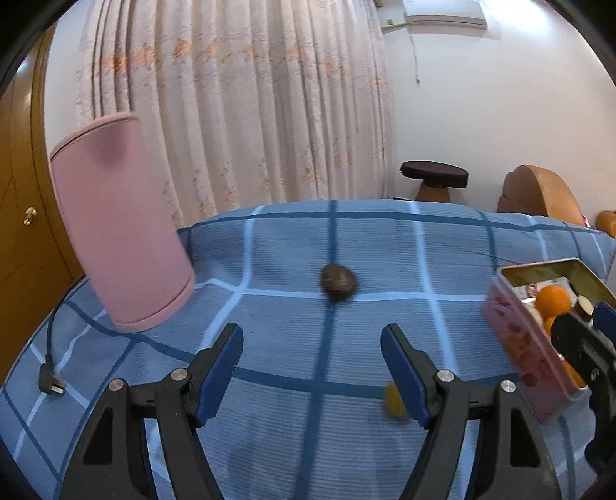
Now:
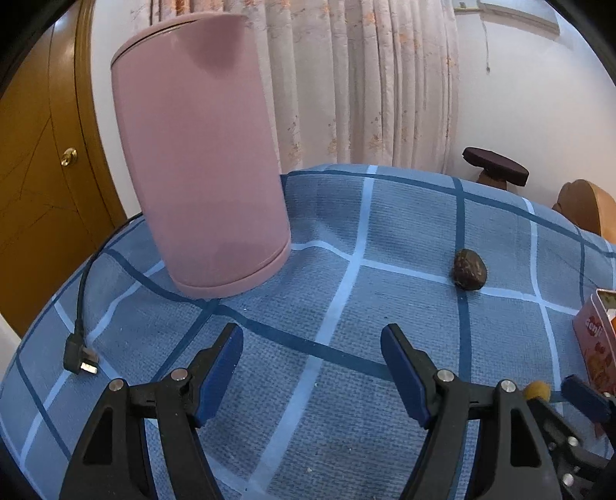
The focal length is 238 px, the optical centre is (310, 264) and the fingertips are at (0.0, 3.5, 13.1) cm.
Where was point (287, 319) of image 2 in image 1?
[180, 340]
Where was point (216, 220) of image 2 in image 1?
[127, 274]
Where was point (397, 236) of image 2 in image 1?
[274, 265]
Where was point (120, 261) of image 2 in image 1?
[75, 309]
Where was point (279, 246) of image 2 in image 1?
[180, 287]
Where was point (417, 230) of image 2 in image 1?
[292, 256]
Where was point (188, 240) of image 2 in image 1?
[113, 290]
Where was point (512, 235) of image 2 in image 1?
[392, 239]
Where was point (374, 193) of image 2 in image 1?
[254, 231]
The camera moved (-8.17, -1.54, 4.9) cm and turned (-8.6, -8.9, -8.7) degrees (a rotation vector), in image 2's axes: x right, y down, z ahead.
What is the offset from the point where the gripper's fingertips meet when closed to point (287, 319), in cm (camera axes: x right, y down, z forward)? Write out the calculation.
Match in image 1: (180, 340)
Lens distortion: too large to triangulate
Depth by eye ≈ 17.1 cm
Right of the camera = (x - centre x) × depth / focal length = (287 - 310) × 17.1 / 238 = -1.7 cm
Down from the camera = (y - centre y) × depth / focal length = (319 - 264) × 17.1 / 238 = 4.0 cm
Offset = (right, down, depth) - fingertips = (-1.7, 4.0, 17.1) - (0.0, 3.5, 13.1) = (-1.7, 0.5, 4.0) cm
Between the fingers? no
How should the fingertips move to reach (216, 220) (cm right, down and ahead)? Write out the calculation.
Match in image 1: (127, 274)
Lens distortion: too large to triangulate
Depth by eye ≈ 15.9 cm
Right of the camera ≈ -6.8 cm
Down from the camera ≈ -3.2 cm
Offset = (right, down, depth) - fingertips = (-6.8, -3.2, 15.9) - (0.0, 3.5, 13.1) = (-6.8, -6.7, 2.8) cm
Between the fingers? no
